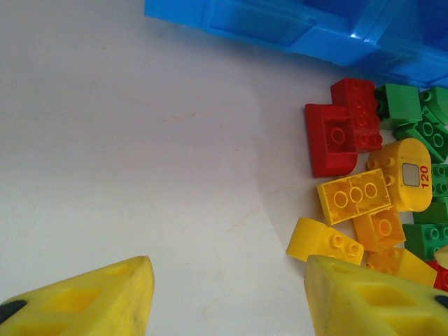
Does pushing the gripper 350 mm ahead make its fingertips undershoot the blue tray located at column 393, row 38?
no
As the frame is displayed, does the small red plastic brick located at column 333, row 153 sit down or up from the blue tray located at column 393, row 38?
down
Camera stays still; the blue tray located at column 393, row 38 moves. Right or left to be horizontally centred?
left
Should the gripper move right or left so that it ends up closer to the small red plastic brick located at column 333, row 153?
right
